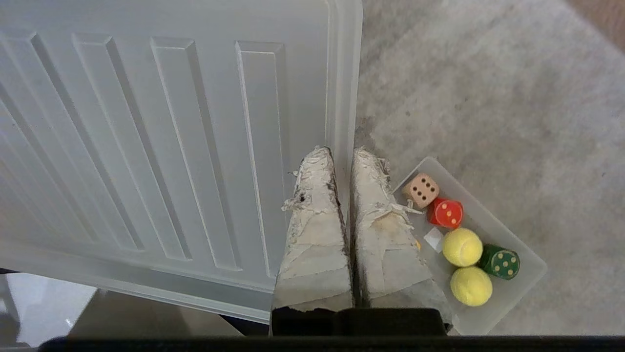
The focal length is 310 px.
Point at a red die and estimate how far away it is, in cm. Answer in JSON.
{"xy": [446, 211], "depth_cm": 52.8}
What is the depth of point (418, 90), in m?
0.605
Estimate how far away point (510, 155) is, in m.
0.578
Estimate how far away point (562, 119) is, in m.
0.577
